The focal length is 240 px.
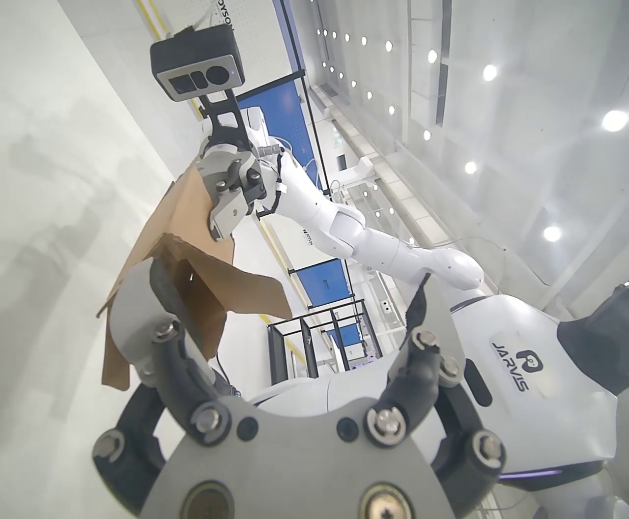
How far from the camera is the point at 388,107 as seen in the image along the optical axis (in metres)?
5.142

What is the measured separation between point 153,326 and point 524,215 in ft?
15.425

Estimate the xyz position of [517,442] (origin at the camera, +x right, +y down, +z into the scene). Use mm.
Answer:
(291, 239, 284)

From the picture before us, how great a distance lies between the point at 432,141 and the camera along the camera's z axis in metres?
4.415

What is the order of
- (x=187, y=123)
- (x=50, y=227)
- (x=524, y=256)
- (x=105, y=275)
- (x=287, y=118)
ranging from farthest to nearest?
(x=524, y=256) > (x=287, y=118) > (x=187, y=123) > (x=105, y=275) > (x=50, y=227)

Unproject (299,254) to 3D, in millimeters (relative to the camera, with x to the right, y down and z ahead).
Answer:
(-20, -169, 4455)

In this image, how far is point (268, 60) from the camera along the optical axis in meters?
2.271

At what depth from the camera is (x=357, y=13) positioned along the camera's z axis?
15.315ft

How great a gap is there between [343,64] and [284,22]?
4.858 meters

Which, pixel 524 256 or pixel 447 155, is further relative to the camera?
pixel 447 155

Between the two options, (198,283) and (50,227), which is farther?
(50,227)

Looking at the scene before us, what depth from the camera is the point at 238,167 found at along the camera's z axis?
0.208m

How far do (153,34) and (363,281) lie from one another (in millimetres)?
5097

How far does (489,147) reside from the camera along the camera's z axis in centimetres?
341.3

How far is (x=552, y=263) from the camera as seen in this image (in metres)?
3.099

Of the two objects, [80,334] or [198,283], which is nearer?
[198,283]

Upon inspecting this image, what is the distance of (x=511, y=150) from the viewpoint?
3123 millimetres

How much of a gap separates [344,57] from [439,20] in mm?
2943

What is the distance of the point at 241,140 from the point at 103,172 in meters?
0.232

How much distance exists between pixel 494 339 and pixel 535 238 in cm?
429.1

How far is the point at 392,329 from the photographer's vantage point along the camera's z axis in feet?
15.965

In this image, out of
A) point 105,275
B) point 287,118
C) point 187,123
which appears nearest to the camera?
point 105,275

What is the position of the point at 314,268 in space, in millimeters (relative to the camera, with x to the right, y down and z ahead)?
(257, 80, 4428)
